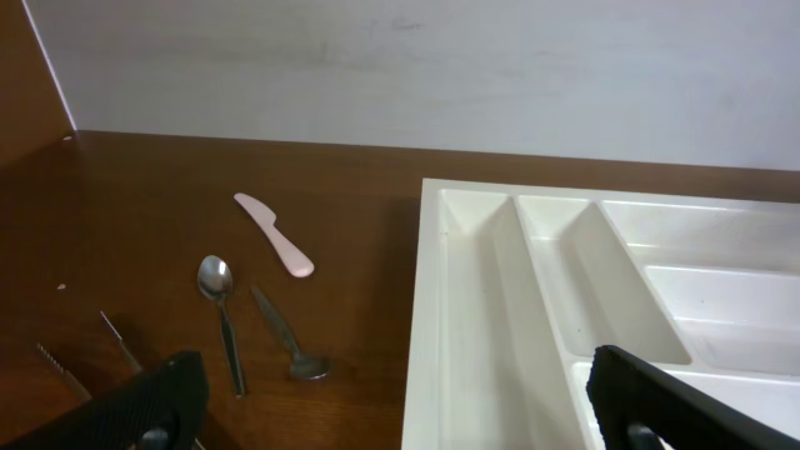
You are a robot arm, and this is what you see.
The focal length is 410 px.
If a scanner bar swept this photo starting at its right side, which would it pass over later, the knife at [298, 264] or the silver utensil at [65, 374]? the silver utensil
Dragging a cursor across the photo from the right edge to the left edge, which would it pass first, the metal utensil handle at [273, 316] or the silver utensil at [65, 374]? the metal utensil handle
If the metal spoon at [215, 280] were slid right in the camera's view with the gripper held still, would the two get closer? yes
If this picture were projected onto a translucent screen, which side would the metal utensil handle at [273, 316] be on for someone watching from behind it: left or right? right
